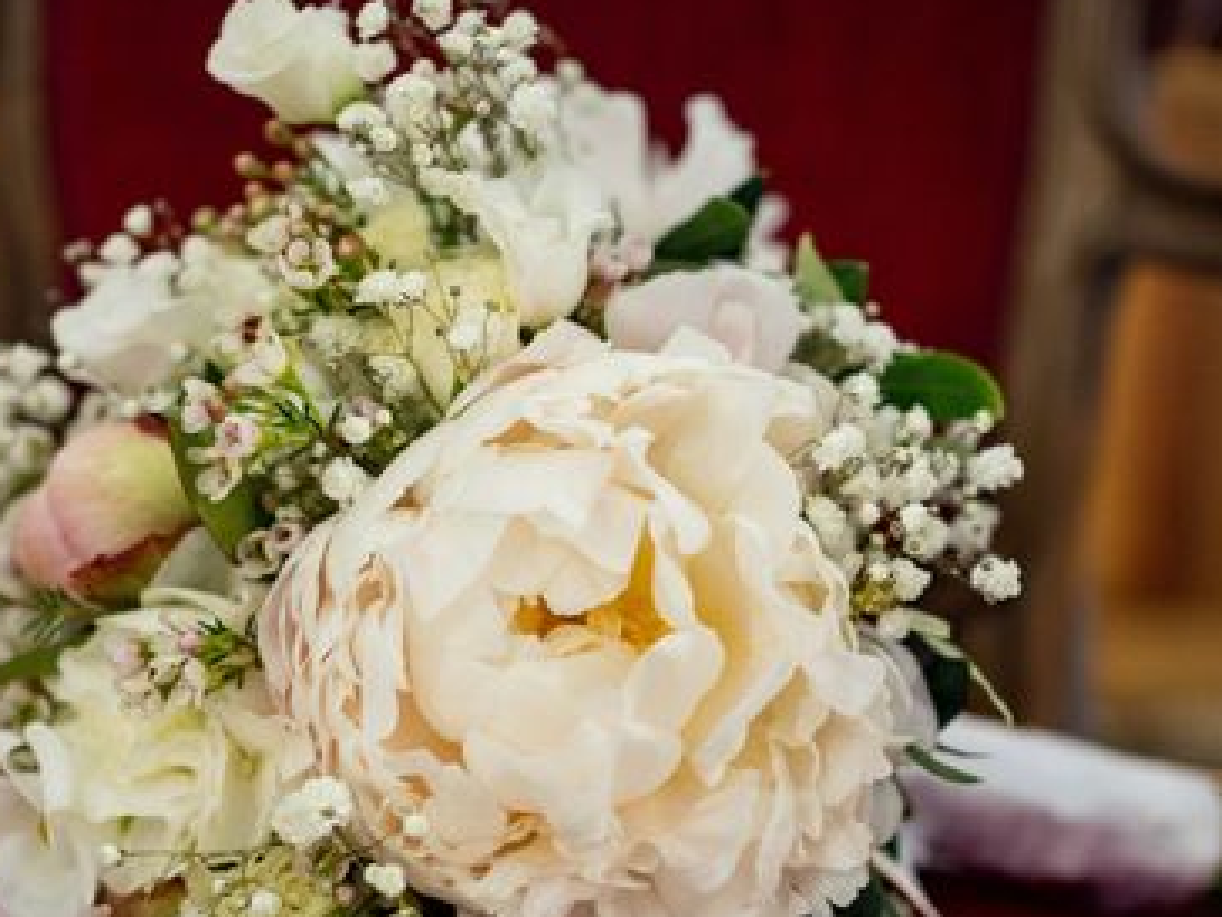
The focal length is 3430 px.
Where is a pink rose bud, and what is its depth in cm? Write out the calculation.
Pixel: (102, 512)
Edge pixels: (38, 586), (166, 438)
Span in the image = √((166 - 38)² + (586 - 438)²) = 196 px
Real span ≈ 4.0 cm
Distance from the camera = focal length × real span / span in the image = 3430 × 4.0 / 196 = 70.0 cm
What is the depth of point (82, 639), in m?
0.720
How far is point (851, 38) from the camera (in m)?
1.002
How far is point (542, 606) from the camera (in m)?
0.641
